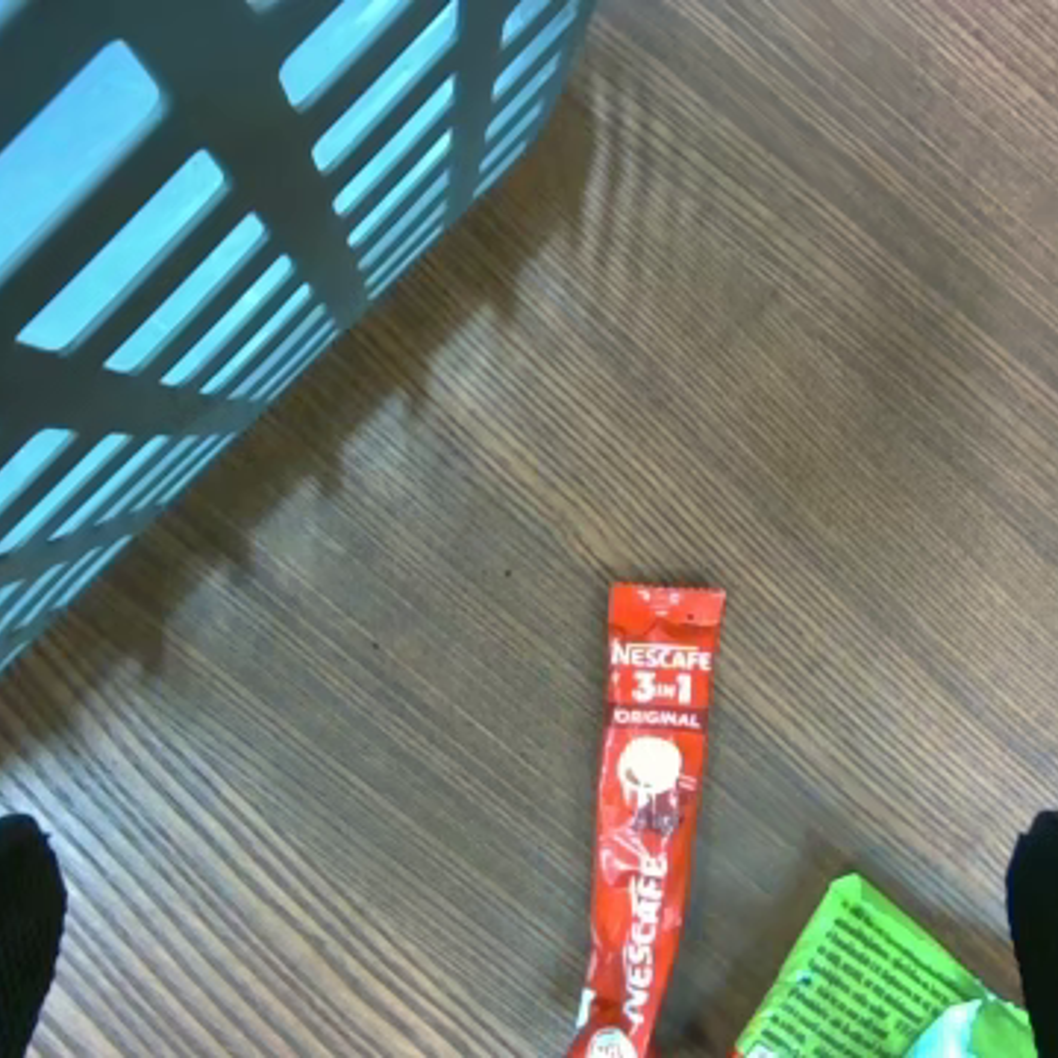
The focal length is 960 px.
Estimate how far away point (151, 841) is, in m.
0.287
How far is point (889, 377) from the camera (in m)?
0.295
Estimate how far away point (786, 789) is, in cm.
29.5
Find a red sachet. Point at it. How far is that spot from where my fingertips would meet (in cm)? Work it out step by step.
Where the fingertips would meet: at (531, 869), depth ≈ 9.5 cm
Red sachet: at (665, 618), depth ≈ 28.6 cm
Forward = object depth − fingertip depth = 28.6 − 9.5 = 19.1 cm
Right of the fingertips ≈ 3.8 cm
Down from the fingertips ≈ -0.8 cm
Distance = √(forward² + right² + down²) = √(19.1² + 3.8² + (-0.8)²) = 19.5 cm
